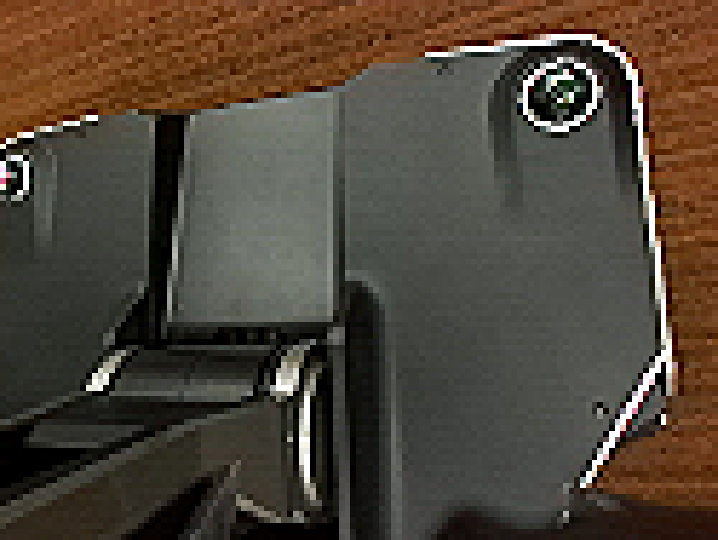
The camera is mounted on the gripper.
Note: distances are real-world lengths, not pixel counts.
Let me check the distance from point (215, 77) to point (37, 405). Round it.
39 centimetres
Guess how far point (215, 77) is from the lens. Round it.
58 centimetres
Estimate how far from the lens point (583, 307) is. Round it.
39 centimetres
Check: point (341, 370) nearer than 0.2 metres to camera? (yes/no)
no
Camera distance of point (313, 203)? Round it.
46 centimetres
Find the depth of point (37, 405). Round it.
49 centimetres
